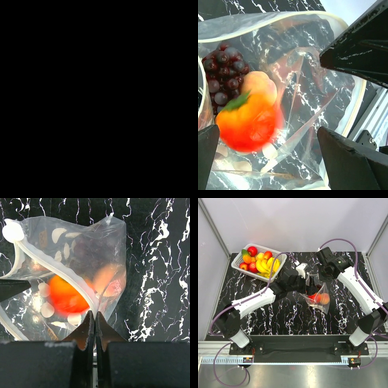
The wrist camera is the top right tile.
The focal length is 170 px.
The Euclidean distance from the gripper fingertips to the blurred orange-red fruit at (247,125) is 65 millimetres.
